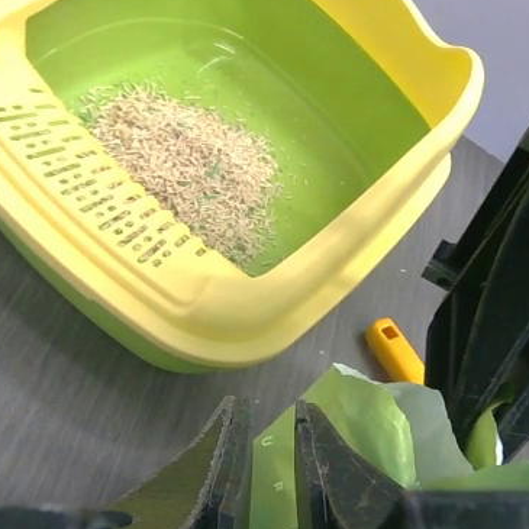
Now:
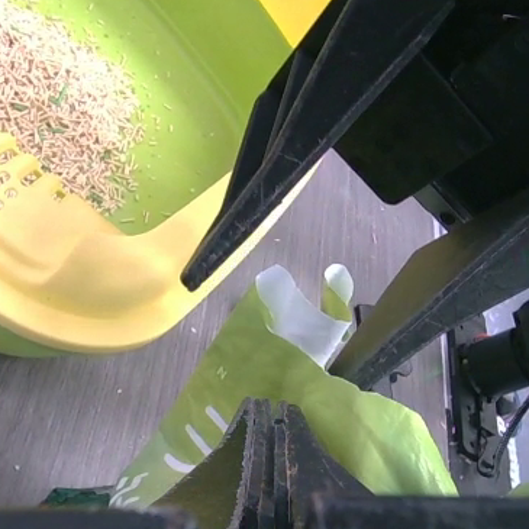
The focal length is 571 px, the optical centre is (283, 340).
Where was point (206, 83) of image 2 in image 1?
[337, 139]
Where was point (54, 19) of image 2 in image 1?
[211, 109]
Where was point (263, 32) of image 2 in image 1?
[382, 90]
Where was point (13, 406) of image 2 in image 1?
[175, 411]
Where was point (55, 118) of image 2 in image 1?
[210, 187]
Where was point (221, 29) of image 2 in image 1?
[346, 93]
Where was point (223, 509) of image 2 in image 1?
on the gripper
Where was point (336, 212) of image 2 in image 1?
hidden
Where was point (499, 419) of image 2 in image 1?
out of view
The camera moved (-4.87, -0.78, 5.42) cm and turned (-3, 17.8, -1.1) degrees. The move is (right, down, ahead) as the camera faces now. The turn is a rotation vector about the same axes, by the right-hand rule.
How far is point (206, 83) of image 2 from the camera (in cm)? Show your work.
In image 1: (337, 139)
Lens distortion: small
Corrected for the turn = (337, 139) rotated by (3, -17.8, 1.1) degrees = (161, 100)
Shift in x = 161 - 206 = -45 px
Pixels from centre = 161 - 283 = -122 px
Depth = (focal length × move right - pixels from centre × move ahead) / shift = (571 × (-4.87) - (-122) × 5.42) / (-45) = (-2780.77 - (-661.24)) / (-45) = -2119.53 / (-45) = 47.1 cm
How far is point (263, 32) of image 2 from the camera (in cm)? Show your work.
In image 1: (382, 90)
Lens distortion: small
Corrected for the turn = (382, 90) rotated by (3, -17.8, 1.1) degrees = (209, 55)
Shift in x = 209 - 263 = -54 px
Pixels from centre = 209 - 283 = -74 px
Depth = (focal length × move right - pixels from centre × move ahead) / shift = (571 × (-4.87) - (-74) × 5.42) / (-54) = (-2780.77 - (-401.08)) / (-54) = -2379.69 / (-54) = 44.1 cm
